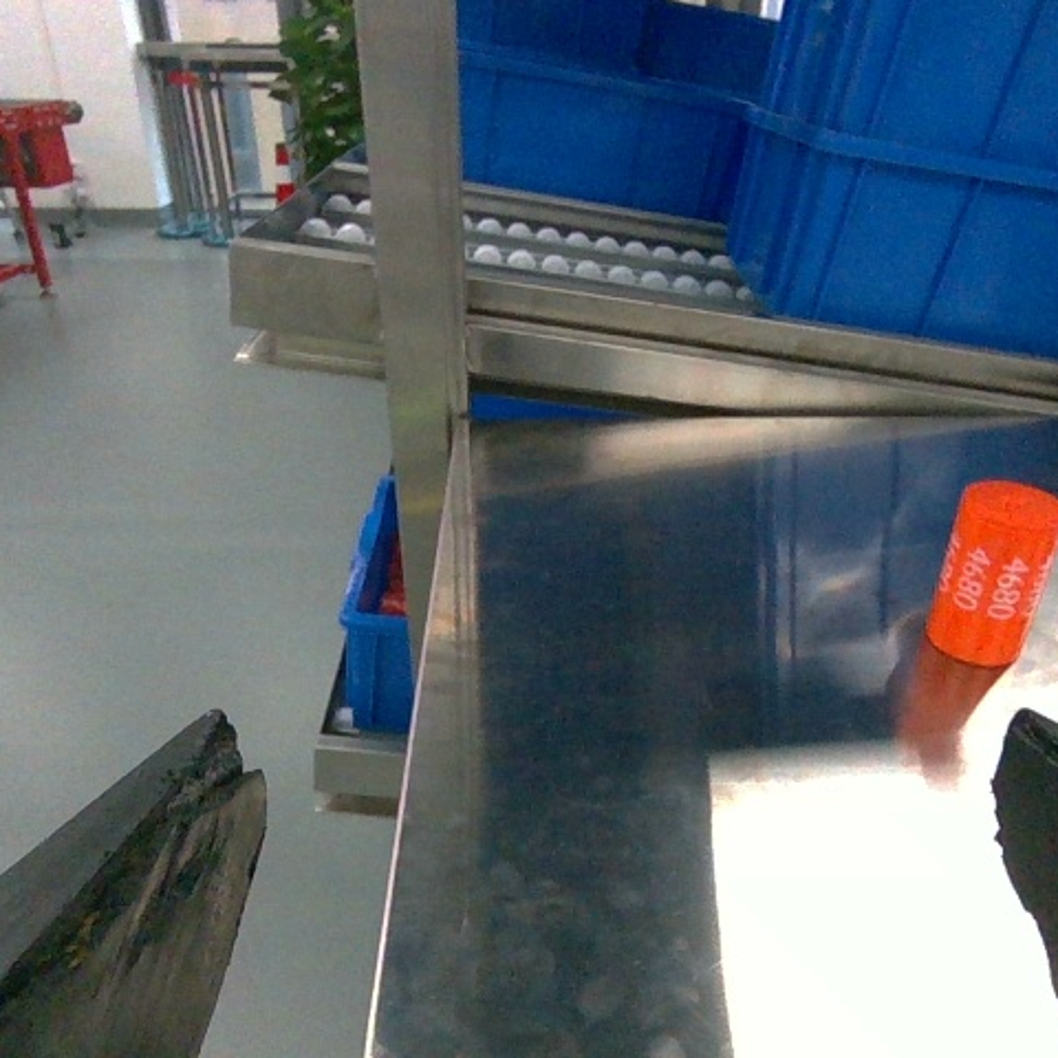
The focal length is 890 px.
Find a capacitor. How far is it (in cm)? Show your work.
Location: (992, 574)
Opposite edges: (966, 665), (1022, 484)
Apparent size = √((1022 - 966)² + (665 - 484)²) = 189 px
Real size ≈ 9.6 cm
Distance from the camera = focal length × real size / apparent size = 890 × 9.6 / 189 = 45.2 cm
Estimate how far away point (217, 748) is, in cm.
9.2
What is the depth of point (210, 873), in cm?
8.9
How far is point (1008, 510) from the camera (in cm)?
42.0
